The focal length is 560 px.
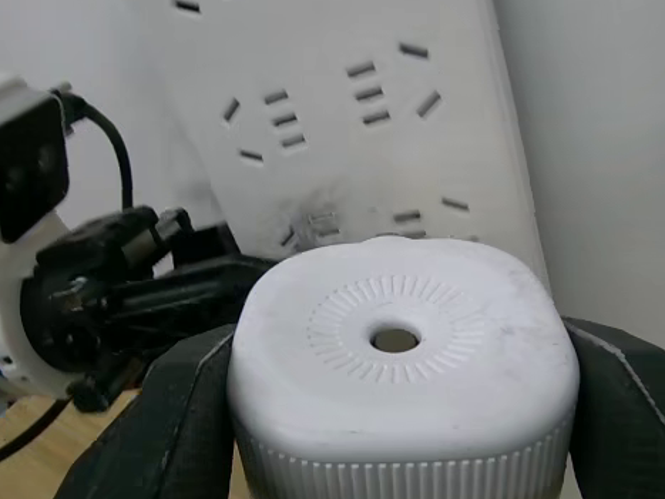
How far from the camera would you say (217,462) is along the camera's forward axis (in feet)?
0.260

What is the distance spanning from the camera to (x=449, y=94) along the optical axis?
0.530 ft

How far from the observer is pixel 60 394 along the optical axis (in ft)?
0.666

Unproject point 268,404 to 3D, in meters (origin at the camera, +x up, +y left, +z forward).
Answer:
(-0.022, 0.009, 0.078)

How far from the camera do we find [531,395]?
0.246 ft

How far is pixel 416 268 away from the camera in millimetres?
109

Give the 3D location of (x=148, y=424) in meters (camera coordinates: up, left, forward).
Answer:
(-0.022, 0.023, 0.068)

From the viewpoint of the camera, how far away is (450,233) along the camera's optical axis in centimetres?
19.3

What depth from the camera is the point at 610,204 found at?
0.594ft

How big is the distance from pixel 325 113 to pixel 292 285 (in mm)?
102

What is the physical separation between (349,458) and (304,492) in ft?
0.034

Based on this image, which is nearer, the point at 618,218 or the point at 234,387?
the point at 234,387

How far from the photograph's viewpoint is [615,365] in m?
0.075

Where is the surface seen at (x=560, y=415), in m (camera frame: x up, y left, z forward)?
(-0.023, -0.032, 0.075)

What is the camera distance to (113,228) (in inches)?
7.44

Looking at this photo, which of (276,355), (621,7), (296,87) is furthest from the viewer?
(296,87)

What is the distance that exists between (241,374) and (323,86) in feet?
0.411

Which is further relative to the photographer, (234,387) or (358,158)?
(358,158)

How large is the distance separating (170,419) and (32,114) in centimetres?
13.7

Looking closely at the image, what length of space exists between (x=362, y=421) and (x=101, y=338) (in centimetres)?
13.6

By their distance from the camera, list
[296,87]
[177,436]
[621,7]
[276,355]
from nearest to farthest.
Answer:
[177,436] < [276,355] < [621,7] < [296,87]

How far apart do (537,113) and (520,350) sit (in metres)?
0.119

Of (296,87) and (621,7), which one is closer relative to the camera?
(621,7)
